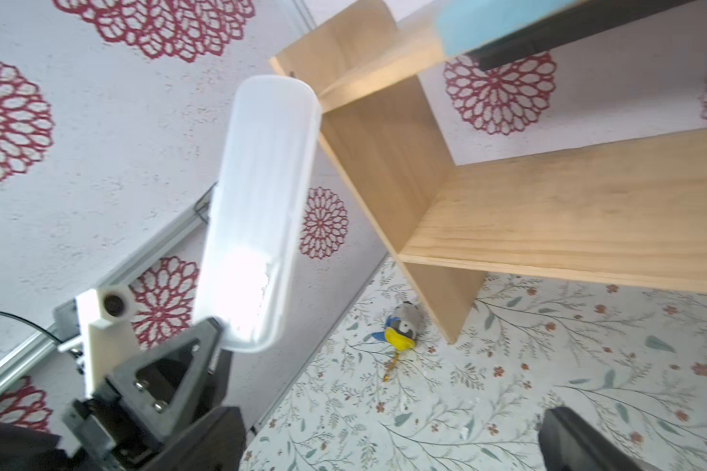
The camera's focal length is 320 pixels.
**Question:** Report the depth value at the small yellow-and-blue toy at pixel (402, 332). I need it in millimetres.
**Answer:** 594 mm

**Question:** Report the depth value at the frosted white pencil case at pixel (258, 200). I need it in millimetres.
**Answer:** 277 mm

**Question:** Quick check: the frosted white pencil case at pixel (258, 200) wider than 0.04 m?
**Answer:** yes

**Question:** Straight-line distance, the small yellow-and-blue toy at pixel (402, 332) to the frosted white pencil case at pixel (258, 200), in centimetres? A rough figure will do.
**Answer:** 39 cm

